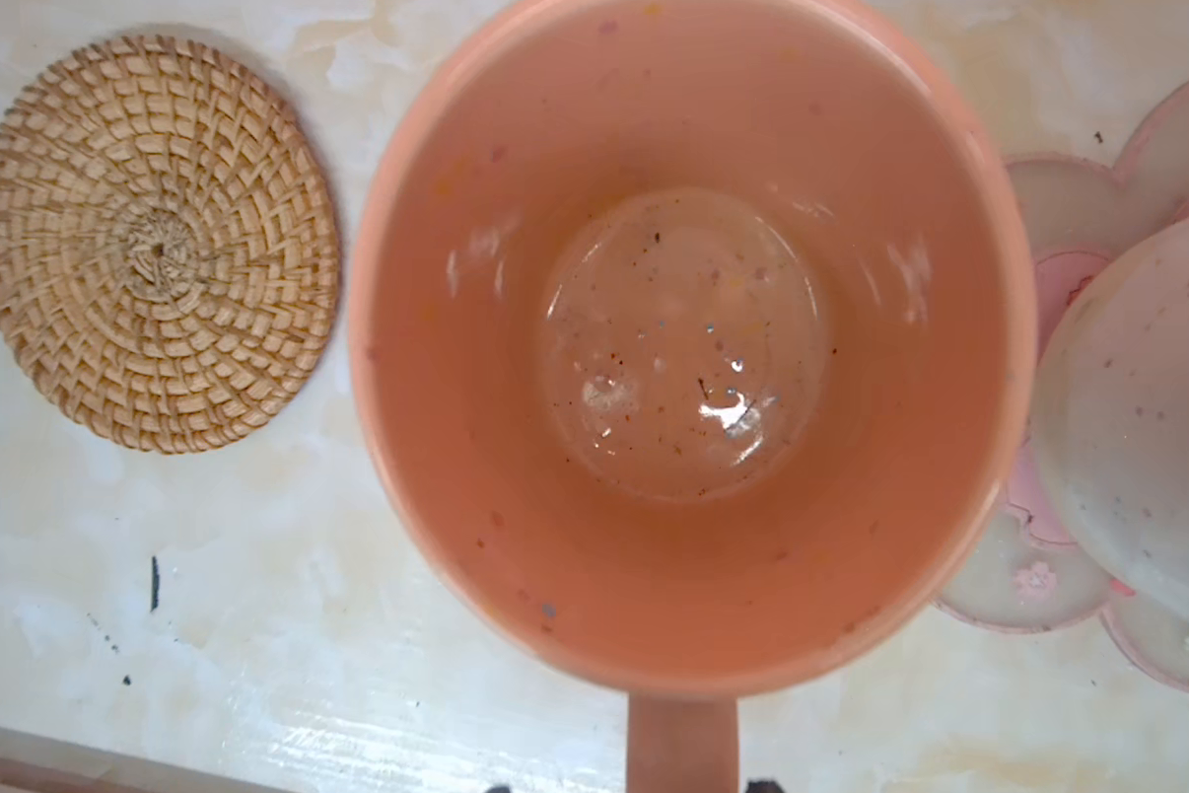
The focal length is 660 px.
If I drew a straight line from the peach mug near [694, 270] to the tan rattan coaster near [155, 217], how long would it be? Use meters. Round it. Close to 0.15 meters.
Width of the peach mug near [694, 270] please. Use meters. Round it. Something like 0.09 meters.
